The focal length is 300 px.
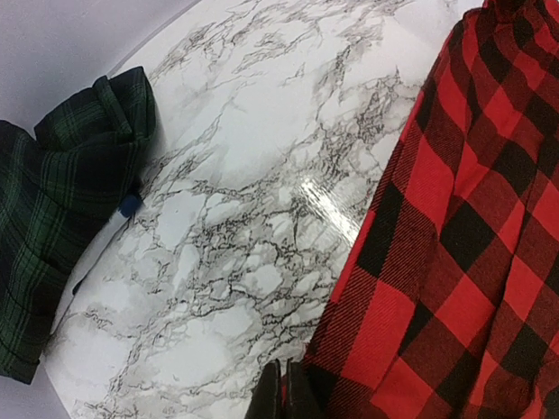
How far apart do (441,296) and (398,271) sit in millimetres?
111

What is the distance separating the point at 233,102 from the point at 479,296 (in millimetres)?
272

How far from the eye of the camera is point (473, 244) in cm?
19.6

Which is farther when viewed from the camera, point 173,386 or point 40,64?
point 40,64

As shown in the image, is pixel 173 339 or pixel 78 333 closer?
pixel 173 339

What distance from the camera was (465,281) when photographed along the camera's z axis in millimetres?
191

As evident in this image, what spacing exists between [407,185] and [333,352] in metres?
0.077

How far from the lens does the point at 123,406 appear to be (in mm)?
227

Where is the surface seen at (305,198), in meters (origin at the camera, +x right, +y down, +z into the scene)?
(0.020, -0.009, 0.241)

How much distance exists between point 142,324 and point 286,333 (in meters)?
0.132

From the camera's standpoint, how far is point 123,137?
0.239 meters

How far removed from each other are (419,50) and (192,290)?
1.024 feet

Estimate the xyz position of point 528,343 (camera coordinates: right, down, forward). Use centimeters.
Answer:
(19.2, 10.2, 16.3)

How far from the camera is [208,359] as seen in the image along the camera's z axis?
8.81 inches

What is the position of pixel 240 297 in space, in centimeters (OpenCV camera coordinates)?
(-3.1, 6.9, 23.2)

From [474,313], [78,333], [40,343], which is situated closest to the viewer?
[474,313]

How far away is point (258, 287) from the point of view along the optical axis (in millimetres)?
231

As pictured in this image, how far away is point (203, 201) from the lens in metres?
0.259

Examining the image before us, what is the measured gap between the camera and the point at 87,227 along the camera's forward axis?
22.7cm

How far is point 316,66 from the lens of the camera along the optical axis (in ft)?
0.895

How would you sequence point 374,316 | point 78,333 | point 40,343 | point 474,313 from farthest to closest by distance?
point 78,333
point 40,343
point 474,313
point 374,316

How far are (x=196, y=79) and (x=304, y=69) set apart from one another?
0.117m

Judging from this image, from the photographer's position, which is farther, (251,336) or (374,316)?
(251,336)
